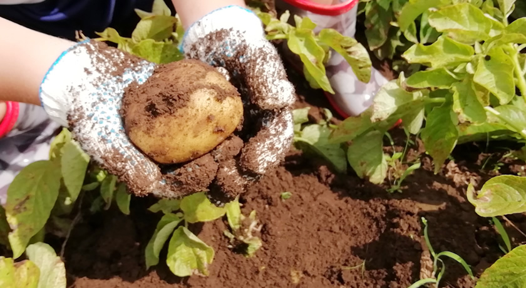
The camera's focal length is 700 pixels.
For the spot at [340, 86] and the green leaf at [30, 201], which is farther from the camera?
The spot at [340, 86].

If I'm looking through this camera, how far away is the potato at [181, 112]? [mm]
569 millimeters.

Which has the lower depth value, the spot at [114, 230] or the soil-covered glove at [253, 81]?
The soil-covered glove at [253, 81].

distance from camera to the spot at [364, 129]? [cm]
71 centimeters.

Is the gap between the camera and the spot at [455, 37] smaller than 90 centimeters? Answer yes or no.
Yes.

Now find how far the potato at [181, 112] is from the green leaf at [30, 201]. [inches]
7 inches.

